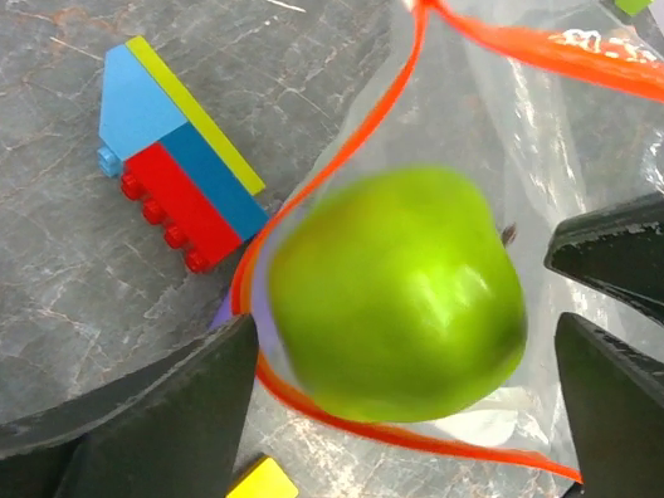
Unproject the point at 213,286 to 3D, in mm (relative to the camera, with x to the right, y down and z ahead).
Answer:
(-62, 20, 304)

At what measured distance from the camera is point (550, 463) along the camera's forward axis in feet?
1.116

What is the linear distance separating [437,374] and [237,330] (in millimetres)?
51

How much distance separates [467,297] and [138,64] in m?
0.222

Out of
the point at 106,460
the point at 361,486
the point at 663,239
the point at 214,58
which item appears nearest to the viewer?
the point at 106,460

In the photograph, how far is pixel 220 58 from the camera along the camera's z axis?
33.3 centimetres

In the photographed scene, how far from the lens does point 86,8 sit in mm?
314

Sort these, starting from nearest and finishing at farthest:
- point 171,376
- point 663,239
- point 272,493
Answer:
point 171,376, point 663,239, point 272,493

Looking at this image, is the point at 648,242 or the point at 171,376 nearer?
the point at 171,376

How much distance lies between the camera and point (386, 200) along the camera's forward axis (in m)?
0.144

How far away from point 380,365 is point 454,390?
21 millimetres

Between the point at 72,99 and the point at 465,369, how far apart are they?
25.8cm

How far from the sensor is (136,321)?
0.949 ft

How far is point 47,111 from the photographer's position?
0.297 metres

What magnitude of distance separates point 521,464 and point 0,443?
0.332 meters

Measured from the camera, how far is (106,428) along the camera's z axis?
0.082m

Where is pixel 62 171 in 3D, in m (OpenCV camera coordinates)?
(-0.132, -0.038, 0.293)

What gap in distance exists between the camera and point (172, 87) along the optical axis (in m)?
0.287

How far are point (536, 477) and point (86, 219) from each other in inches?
12.30

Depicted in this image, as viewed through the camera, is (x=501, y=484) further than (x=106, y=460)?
Yes

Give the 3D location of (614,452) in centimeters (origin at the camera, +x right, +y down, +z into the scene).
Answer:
(5.5, 4.0, 9.8)

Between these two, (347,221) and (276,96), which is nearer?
(347,221)

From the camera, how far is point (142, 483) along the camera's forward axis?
0.293ft
